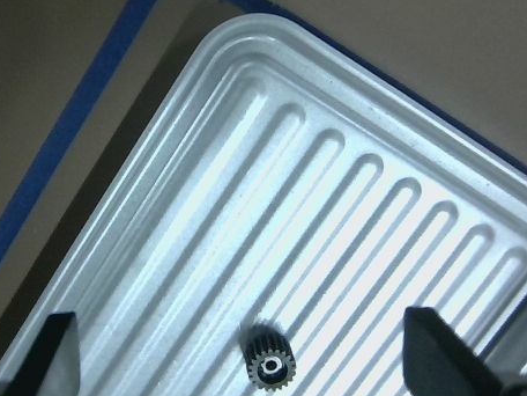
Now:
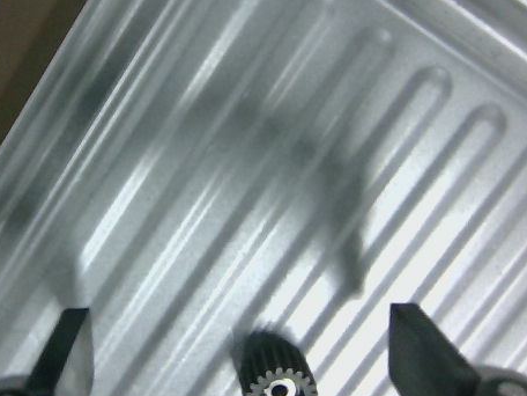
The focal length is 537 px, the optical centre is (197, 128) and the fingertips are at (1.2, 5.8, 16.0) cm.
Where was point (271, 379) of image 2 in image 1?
[265, 356]
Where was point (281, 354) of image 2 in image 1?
[272, 340]
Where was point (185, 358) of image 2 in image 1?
[208, 343]
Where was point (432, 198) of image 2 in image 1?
[374, 239]
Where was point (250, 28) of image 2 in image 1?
[250, 130]
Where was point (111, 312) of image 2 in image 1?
[160, 311]
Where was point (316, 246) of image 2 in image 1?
[295, 269]
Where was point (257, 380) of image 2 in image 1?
[255, 357]
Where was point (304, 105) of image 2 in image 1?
[286, 179]
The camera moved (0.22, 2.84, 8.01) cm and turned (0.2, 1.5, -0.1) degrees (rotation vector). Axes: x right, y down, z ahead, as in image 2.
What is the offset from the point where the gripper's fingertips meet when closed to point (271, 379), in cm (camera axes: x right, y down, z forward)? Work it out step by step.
Same point in image 1: (265, 356)
Lens distortion: small
With the camera's turn undone = (265, 356) rotated by (-0.2, -1.5, 0.1) degrees = (250, 358)
Parallax in x = 250 − 271 = -21 px
Pixels from centre = 250 − 197 = 53 px
Depth = (focal length × move right − pixels from centre × move ahead) / parallax = (537 × 0.22 − 53 × 8.01) / (-21) = (118.14 − 424.53) / (-21) = -306.39 / (-21) = 14.6 cm
Right of the camera = (x − centre x) × depth / focal length = (271 − 197) × 14.6 / 537 = 2.0 cm
Down from the camera = (y − centre y) × depth / focal length = (379 − 128) × 14.6 / 537 = 6.8 cm
From the fingertips = (right, down, depth) − fingertips = (2.0, 6.8, 14.6) − (1.2, 5.8, 16.0) = (0.8, 1.0, -1.4) cm
Would the fingertips close on that exact spot? yes
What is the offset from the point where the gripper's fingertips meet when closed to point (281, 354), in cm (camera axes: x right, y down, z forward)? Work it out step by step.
Same point in image 1: (272, 340)
Lens distortion: small
With the camera's turn undone = (272, 340) rotated by (-0.2, -1.5, 0.1) degrees = (257, 342)
Parallax in x = 257 − 281 = -24 px
Pixels from centre = 257 − 197 = 60 px
Depth = (focal length × move right − pixels from centre × move ahead) / parallax = (537 × 0.22 − 60 × 8.01) / (-24) = (118.14 − 480.6) / (-24) = -362.46 / (-24) = 15.1 cm
Right of the camera = (x − centre x) × depth / focal length = (281 − 197) × 15.1 / 537 = 2.4 cm
Down from the camera = (y − centre y) × depth / focal length = (354 − 128) × 15.1 / 537 = 6.4 cm
From the fingertips = (right, down, depth) − fingertips = (2.4, 6.4, 15.1) − (1.2, 5.8, 16.0) = (1.2, 0.6, -0.9) cm
Would the fingertips close on that exact spot? yes
